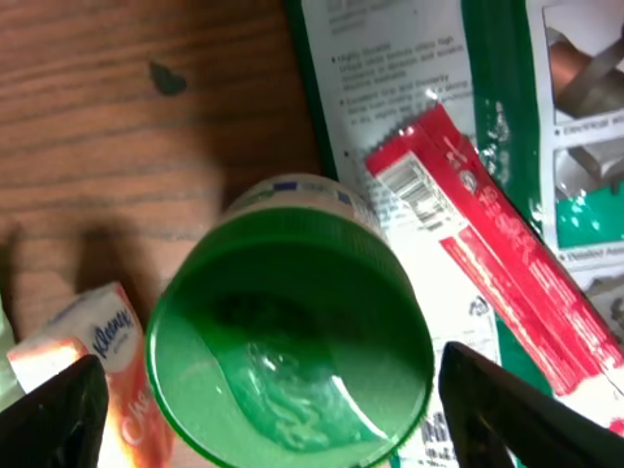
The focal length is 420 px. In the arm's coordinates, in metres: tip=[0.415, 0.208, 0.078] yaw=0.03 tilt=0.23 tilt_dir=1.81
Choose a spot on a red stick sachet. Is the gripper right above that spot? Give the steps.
Red stick sachet: at (501, 247)
Spot straight below the gripper: (261, 386)
Gap right in the picture: about 0.082 m
Gap up in the picture: about 0.019 m
Picture right, in the arm's axes = (cos(yaw), sin(yaw)) = (cos(0.03), sin(0.03)) = (1.000, 0.030)
Picture up, in the arm's axes = (-sin(yaw), cos(yaw)) = (-0.030, 1.000)
Move = gap right * picture right + gap up * picture up = 0.082 * (1.000, 0.030) + 0.019 * (-0.030, 1.000) = (0.081, 0.021) m
Goal = tip + move = (0.415, 0.208) + (0.081, 0.021) = (0.496, 0.229) m
Distance to move = sqrt(0.081^2 + 0.021^2) = 0.084 m
Lined up (within 0.02 m)? 0.084 >= 0.02, so no
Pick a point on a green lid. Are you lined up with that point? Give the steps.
Green lid: at (286, 345)
Spot straight below the gripper: (261, 386)
Gap right in the picture: about 0.006 m
Gap up in the picture: about 0.012 m
Picture right, in the arm's axes = (cos(yaw), sin(yaw)) = (cos(0.03), sin(0.03)) = (1.000, 0.030)
Picture up, in the arm's axes = (-sin(yaw), cos(yaw)) = (-0.030, 1.000)
Move = gap right * picture right + gap up * picture up = 0.006 * (1.000, 0.030) + 0.012 * (-0.030, 1.000) = (0.006, 0.012) m
Goal = tip + move = (0.415, 0.208) + (0.006, 0.012) = (0.421, 0.220) m
Distance to move = sqrt(0.006^2 + 0.012^2) = 0.013 m
Lined up (within 0.02 m)? 0.013 < 0.02, so yes
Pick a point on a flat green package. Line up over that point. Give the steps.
Flat green package: at (475, 130)
Spot straight below the gripper: (261, 386)
Gap right in the picture: about 0.071 m
Gap up in the picture: about 0.059 m
Picture right, in the arm's axes = (cos(yaw), sin(yaw)) = (cos(0.03), sin(0.03)) = (1.000, 0.030)
Picture up, in the arm's axes = (-sin(yaw), cos(yaw)) = (-0.030, 1.000)
Move = gap right * picture right + gap up * picture up = 0.071 * (1.000, 0.030) + 0.059 * (-0.030, 1.000) = (0.069, 0.061) m
Goal = tip + move = (0.415, 0.208) + (0.069, 0.061) = (0.484, 0.269) m
Distance to move = sqrt(0.069^2 + 0.061^2) = 0.092 m
Lined up to begin with (within 0.02 m)? 0.092 >= 0.02, so no
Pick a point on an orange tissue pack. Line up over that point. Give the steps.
Orange tissue pack: at (131, 388)
Spot straight below the gripper: (261, 386)
Gap right in the picture: about -0.050 m
Gap up in the picture: about -0.035 m
Picture right, in the arm's axes = (cos(yaw), sin(yaw)) = (cos(0.03), sin(0.03)) = (1.000, 0.030)
Picture up, in the arm's axes = (-sin(yaw), cos(yaw)) = (-0.030, 1.000)
Move = gap right * picture right + gap up * picture up = -0.050 * (1.000, 0.030) + (-0.035) * (-0.030, 1.000) = (-0.049, -0.037) m
Goal = tip + move = (0.415, 0.208) + (-0.049, -0.037) = (0.366, 0.171) m
Distance to move = sqrt((-0.049)^2 + (-0.037)^2) = 0.061 m
Lined up to begin with (within 0.02 m)? 0.061 >= 0.02, so no
